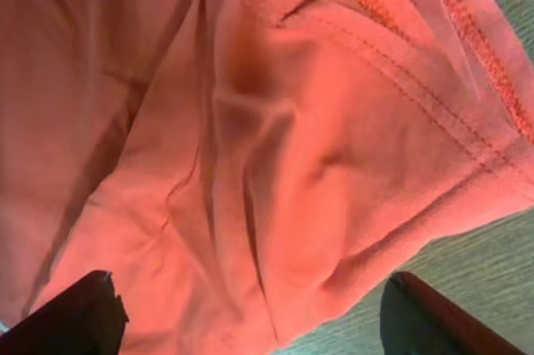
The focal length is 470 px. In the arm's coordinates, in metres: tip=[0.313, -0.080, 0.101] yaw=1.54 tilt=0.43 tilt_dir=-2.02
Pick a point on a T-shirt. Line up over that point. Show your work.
T-shirt: at (169, 76)
Going straight down, the gripper lands at: (342, 163)
Offset right in the picture ≈ -0.080 m
Offset up in the picture ≈ 0.026 m
Picture right, in the arm's axes = (cos(yaw), sin(yaw)) = (cos(1.54), sin(1.54)) = (0.031, 1.000)
Picture up, in the arm's axes = (-sin(yaw), cos(yaw)) = (-1.000, 0.031)
Move = offset right × picture right + offset up × picture up = -0.080 × (0.031, 1.000) + 0.026 × (-1.000, 0.031) = (-0.028, -0.079) m
New position = tip + move = (0.313, -0.080) + (-0.028, -0.079) = (0.285, -0.159) m
Length of the move = √((-0.028)² + (-0.079)²) = 0.084 m
Already lined up (within 0.02 m)? 0.084 ≥ 0.02, so no
